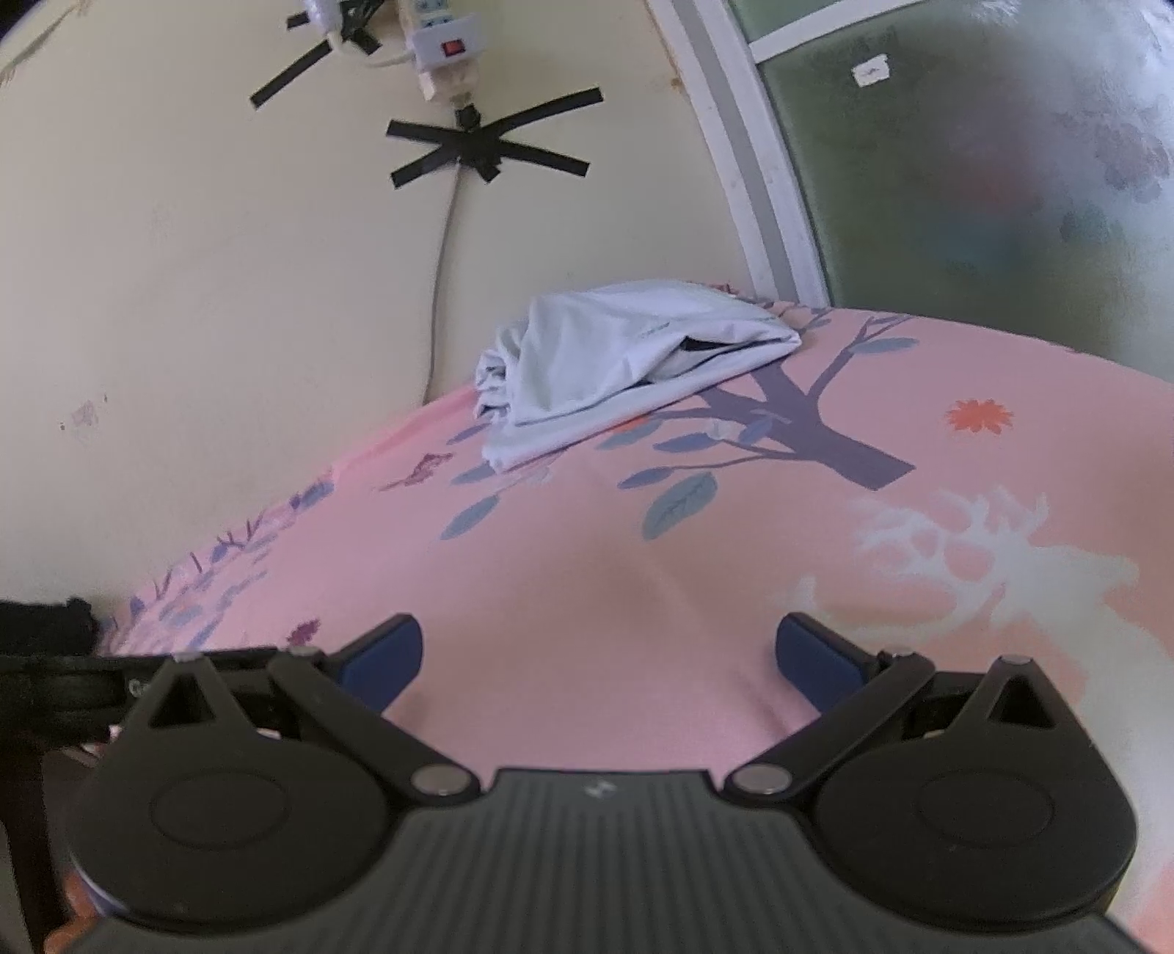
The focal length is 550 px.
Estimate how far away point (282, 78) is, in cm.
37.0
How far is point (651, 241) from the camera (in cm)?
57.3
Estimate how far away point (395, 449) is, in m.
0.53
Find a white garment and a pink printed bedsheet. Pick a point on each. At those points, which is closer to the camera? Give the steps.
White garment: pixel (588, 362), depth ≈ 40.2 cm
Pink printed bedsheet: pixel (960, 492), depth ≈ 17.5 cm
Depths: 17.5 < 40.2
Closer to the camera: pink printed bedsheet
